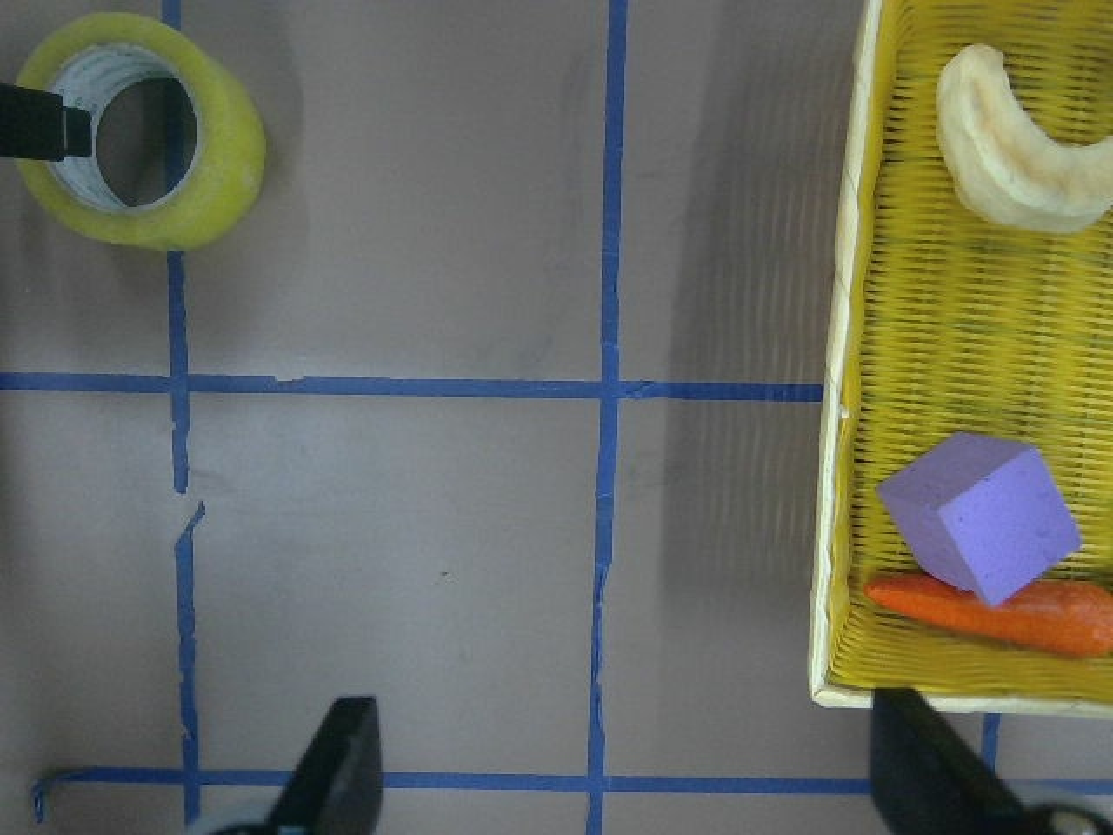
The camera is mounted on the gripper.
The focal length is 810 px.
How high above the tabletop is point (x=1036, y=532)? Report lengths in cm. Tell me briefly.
Point (x=1036, y=532) is 7.0 centimeters above the tabletop.

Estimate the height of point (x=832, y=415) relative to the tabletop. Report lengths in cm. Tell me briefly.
Point (x=832, y=415) is 7.2 centimeters above the tabletop.

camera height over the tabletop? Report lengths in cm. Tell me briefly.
The lens's height over the tabletop is 45.7 centimeters.

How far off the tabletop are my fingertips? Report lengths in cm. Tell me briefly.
The tool tip's height over the tabletop is 30.5 centimeters.

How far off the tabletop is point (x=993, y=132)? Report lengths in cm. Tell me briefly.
Measured up from the tabletop, point (x=993, y=132) is at 4.4 centimeters.

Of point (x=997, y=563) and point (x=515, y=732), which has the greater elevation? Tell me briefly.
The one that's higher is point (x=997, y=563).

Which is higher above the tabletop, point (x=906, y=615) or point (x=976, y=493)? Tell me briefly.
Of point (x=906, y=615) and point (x=976, y=493), point (x=976, y=493) is higher.

